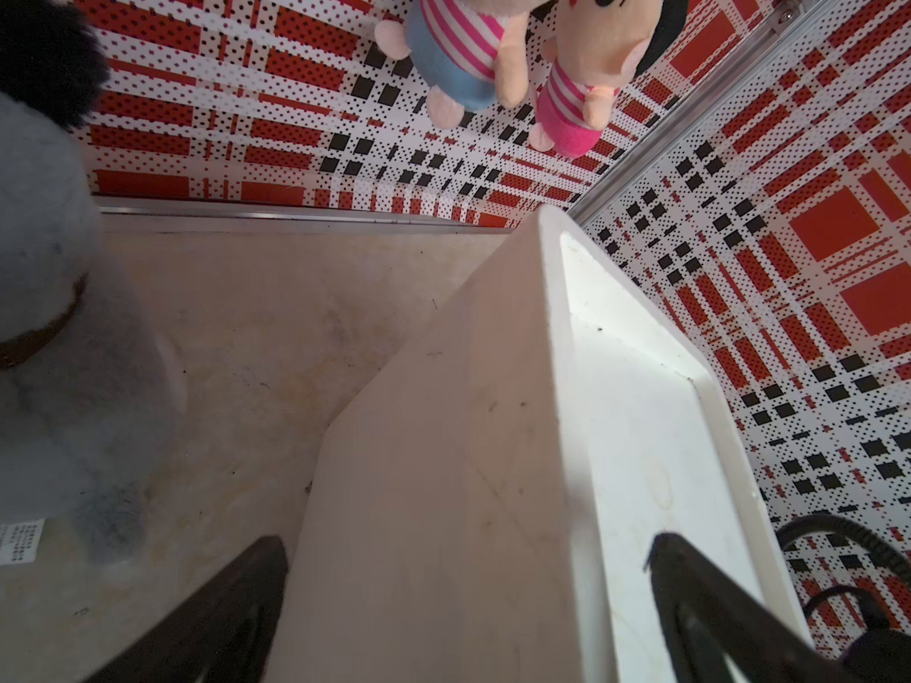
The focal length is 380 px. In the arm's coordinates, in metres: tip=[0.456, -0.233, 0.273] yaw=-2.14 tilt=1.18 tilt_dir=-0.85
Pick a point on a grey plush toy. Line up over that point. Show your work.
Grey plush toy: pixel (48, 382)
Going straight down, the gripper lands at: (268, 608)
Gap right in the image: about -0.136 m
Gap up in the image: about 0.076 m
Image right, in the arm's axes = (cos(yaw), sin(yaw)) = (cos(-2.14), sin(-2.14)) = (-0.539, -0.842)
Image up, in the arm's axes = (-sin(yaw), cos(yaw)) = (0.842, -0.539)
Move = gap right * image right + gap up * image up = -0.136 * (-0.539, -0.842) + 0.076 * (0.842, -0.539) = (0.137, 0.074) m
Target = tip + move = (0.456, -0.233) + (0.137, 0.074) = (0.593, -0.159) m
Distance to move = sqrt(0.137^2 + 0.074^2) = 0.156 m
Lined up to begin with (within 0.02 m)? 0.156 >= 0.02, so no
